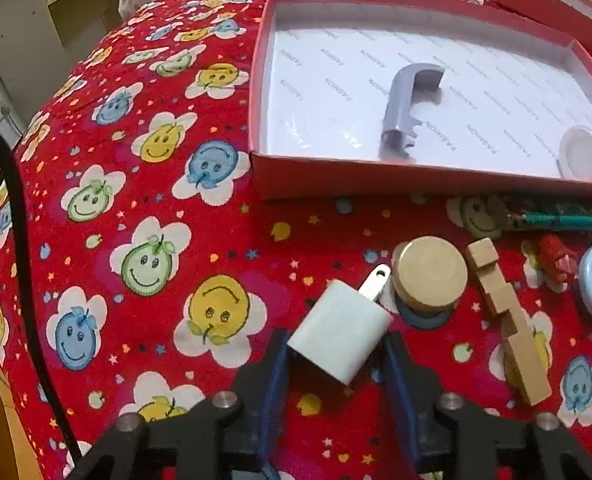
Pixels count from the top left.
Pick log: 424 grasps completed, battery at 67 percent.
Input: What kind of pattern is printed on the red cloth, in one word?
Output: Floral
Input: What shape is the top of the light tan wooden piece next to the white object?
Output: Round, like a disc
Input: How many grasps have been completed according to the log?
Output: The log says 424 grasps have been completed.
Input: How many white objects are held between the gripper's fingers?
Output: Just one
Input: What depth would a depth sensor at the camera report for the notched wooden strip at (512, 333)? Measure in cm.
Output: 10.9 cm.
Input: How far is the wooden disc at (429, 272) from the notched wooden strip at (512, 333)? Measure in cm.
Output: 4.6 cm.
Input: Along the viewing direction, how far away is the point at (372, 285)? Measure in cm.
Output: 12.7 cm.
